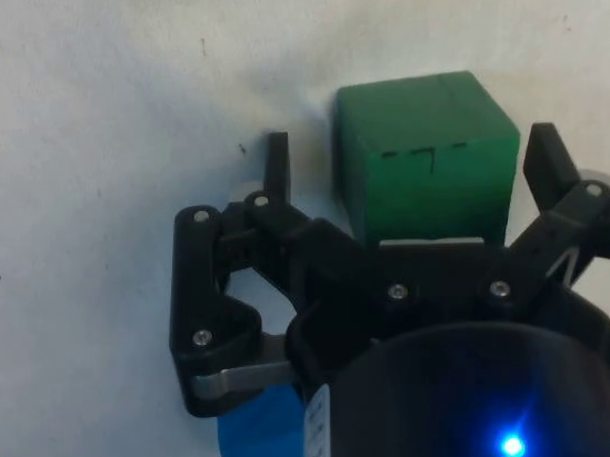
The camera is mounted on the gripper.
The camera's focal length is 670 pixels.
In camera coordinates, the spot at (383, 71) has a depth of 9.6 in.
When the spot at (509, 149) and the spot at (487, 390) are compared by distance to the camera, the closer is the spot at (487, 390).
From the lens, the spot at (462, 196) is about 8.4 in away.
The camera sees the spot at (498, 197) at a depth of 8.5 in.
The estimated depth of the spot at (542, 92) from the camera is 10.1 in.
In the real scene, the spot at (498, 197) and the spot at (383, 71) are separated by 2.5 in, point to point.
